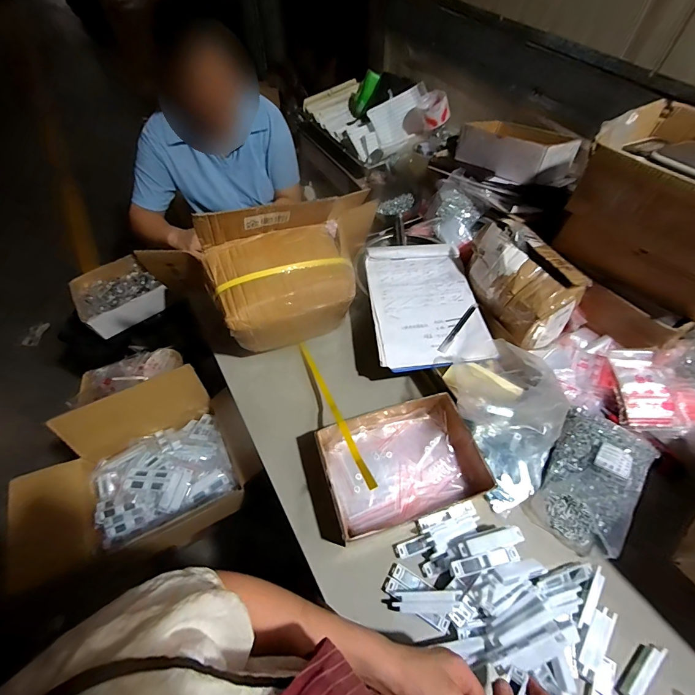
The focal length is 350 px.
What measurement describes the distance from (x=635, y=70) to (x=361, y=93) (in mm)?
854

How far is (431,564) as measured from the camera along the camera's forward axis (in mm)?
528

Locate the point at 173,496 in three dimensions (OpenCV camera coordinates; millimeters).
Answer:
(-372, 317, 741)

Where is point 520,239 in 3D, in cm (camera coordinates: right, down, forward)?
(32.3, -20.2, 65.9)

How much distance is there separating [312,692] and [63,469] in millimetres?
737

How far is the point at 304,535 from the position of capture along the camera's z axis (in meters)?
0.555

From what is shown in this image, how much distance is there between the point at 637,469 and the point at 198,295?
91.5 centimetres

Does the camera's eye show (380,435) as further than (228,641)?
Yes

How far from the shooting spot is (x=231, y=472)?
79.1 cm

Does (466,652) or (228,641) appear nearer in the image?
(228,641)

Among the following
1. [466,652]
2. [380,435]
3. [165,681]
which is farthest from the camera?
[380,435]

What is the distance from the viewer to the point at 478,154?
2.938 feet

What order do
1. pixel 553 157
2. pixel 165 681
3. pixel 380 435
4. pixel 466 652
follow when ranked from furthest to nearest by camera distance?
1. pixel 553 157
2. pixel 380 435
3. pixel 466 652
4. pixel 165 681

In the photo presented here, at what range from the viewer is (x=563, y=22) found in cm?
77.3

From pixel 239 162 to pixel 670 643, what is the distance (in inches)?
51.61

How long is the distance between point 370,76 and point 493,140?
0.642 meters

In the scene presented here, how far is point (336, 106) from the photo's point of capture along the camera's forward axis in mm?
1345

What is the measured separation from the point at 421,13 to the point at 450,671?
5.204 ft

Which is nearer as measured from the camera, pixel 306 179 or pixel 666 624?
pixel 666 624

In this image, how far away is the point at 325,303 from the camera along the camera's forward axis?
0.630 metres

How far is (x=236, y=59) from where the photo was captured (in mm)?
735

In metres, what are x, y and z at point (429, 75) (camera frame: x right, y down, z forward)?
(0.273, -0.907, 1.171)

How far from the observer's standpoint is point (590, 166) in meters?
0.596
